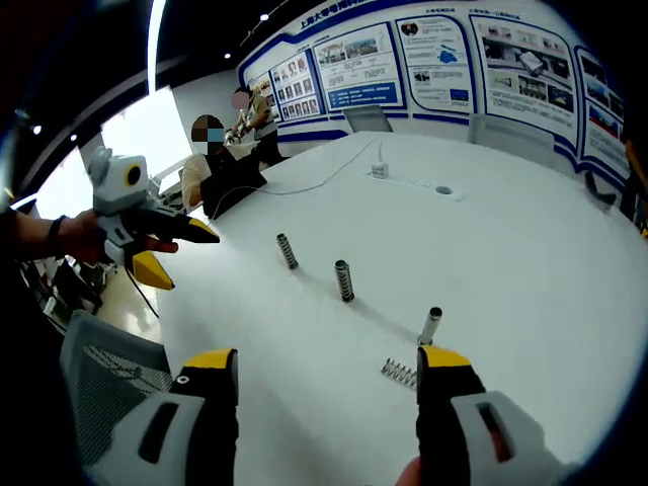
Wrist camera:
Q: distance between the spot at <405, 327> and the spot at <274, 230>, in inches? The distance is about 12.1 in.
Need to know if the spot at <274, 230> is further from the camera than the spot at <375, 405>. Yes.
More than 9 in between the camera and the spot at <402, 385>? No.
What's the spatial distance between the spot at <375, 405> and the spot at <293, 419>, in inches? About 3.1 in.
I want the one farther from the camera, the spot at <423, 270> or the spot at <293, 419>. The spot at <423, 270> is deeper.
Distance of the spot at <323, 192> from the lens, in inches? Close to 19.9 in.
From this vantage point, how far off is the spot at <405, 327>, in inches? Approximately 8.2 in.
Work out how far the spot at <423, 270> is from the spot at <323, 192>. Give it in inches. They're about 12.9 in apart.
